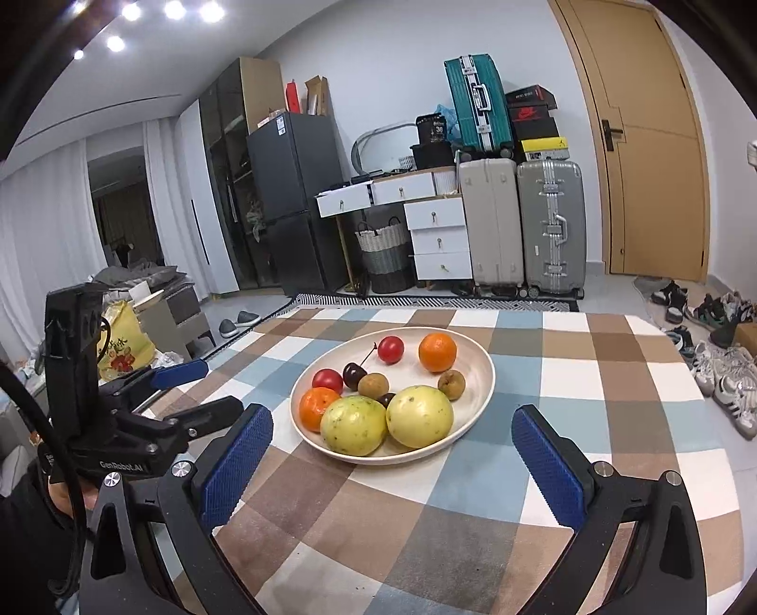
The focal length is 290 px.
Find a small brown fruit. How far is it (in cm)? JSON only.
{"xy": [450, 385], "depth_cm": 29.0}
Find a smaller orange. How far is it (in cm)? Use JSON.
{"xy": [437, 351], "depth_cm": 32.4}
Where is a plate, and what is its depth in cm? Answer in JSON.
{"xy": [474, 364], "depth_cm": 32.8}
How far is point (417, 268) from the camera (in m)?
2.051
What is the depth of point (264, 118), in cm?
207.1
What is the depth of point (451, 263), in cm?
190.8
